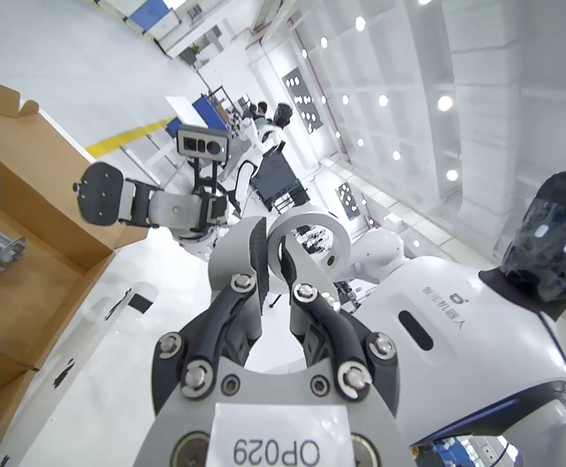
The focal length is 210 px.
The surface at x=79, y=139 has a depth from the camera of 1424 millimetres.
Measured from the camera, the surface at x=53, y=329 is 237 millimetres away.
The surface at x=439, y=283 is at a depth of 377 millimetres.
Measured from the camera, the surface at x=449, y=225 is 4348 millimetres away.
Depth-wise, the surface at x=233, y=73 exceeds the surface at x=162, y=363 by 5744 millimetres.
